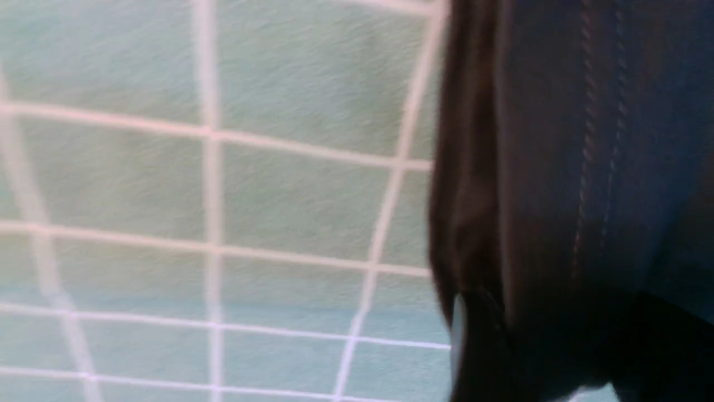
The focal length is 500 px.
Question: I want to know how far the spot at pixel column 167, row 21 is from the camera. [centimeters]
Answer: 10.7 cm

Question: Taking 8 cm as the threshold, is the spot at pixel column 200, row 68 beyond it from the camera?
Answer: yes

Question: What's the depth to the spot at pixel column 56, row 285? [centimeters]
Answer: 15.7 cm

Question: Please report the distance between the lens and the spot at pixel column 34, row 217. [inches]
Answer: 5.5 in

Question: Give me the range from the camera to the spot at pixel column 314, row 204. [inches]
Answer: 5.6 in

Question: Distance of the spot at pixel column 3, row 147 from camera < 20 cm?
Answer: yes

